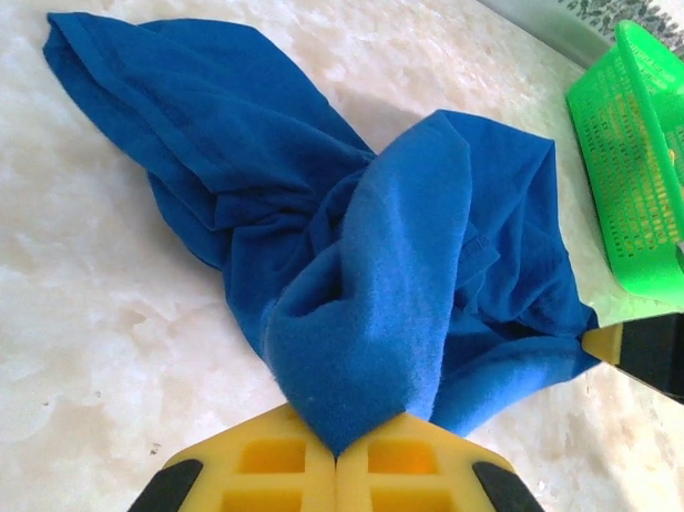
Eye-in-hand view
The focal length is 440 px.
<question>Which sits closer to the camera, the surface at (x=69, y=295) or the surface at (x=531, y=219), in this frame? Return JSON.</question>
<answer>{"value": "surface at (x=69, y=295)"}</answer>
<question>need distance the surface at (x=578, y=276) to the surface at (x=531, y=219)
Answer in mm. Return JSON.</question>
<answer>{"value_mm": 198}</answer>
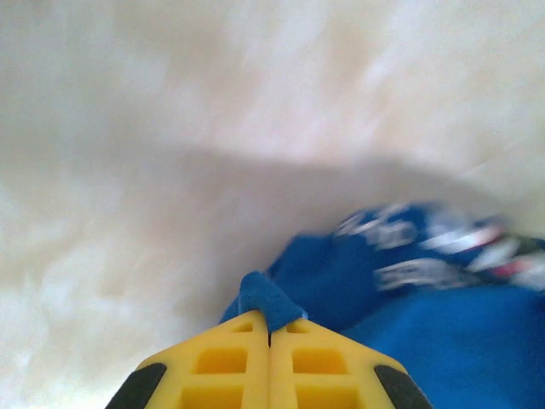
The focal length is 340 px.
<question>Which sits closer to the camera, the surface at (x=355, y=130) or the surface at (x=103, y=143), in this frame? Return JSON.</question>
<answer>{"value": "surface at (x=103, y=143)"}</answer>
<question>need distance the surface at (x=355, y=130) to the surface at (x=173, y=40)
Answer in mm. Return JSON.</question>
<answer>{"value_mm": 110}</answer>
